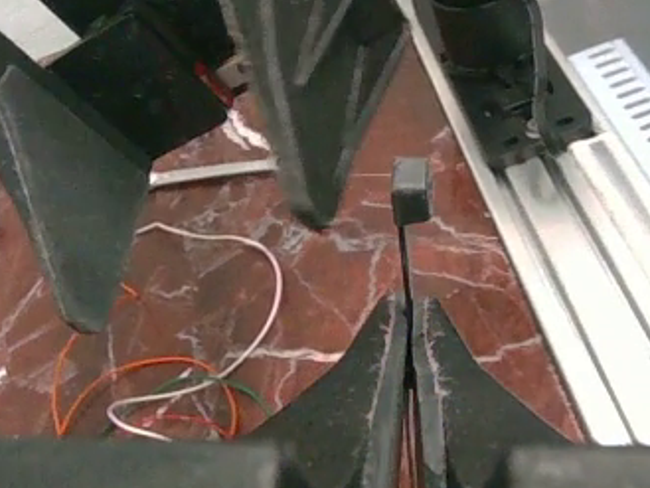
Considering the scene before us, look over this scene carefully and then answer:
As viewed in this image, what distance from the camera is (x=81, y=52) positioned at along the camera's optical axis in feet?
0.82

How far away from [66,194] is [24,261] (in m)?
0.34

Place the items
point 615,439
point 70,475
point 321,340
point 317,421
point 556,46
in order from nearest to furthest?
point 70,475 → point 317,421 → point 615,439 → point 321,340 → point 556,46

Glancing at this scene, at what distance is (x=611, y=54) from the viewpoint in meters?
0.48

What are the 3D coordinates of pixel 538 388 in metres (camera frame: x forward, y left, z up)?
(0.363, -0.102, -0.069)

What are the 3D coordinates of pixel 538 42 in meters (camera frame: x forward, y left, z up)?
(0.448, -0.128, 0.121)

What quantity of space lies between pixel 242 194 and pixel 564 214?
0.700 ft

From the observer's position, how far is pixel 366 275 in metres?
0.44

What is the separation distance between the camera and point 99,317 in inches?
9.18

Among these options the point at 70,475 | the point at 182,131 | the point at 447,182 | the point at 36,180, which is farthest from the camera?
the point at 447,182

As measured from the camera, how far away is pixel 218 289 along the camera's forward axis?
474 millimetres

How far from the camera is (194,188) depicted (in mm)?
541

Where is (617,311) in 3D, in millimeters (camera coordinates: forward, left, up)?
(370, -145, -33)

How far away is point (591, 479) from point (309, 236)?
1.456ft

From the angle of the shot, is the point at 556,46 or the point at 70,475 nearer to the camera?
the point at 70,475

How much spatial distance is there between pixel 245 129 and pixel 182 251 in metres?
0.11

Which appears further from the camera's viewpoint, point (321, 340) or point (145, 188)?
point (321, 340)

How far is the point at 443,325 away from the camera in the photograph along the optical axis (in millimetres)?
127

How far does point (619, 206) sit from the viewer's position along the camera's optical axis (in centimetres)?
40.5

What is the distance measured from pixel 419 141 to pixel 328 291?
120mm

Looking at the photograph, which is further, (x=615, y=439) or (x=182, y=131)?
(x=615, y=439)

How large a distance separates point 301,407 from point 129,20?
0.593ft

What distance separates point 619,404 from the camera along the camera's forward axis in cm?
34.2
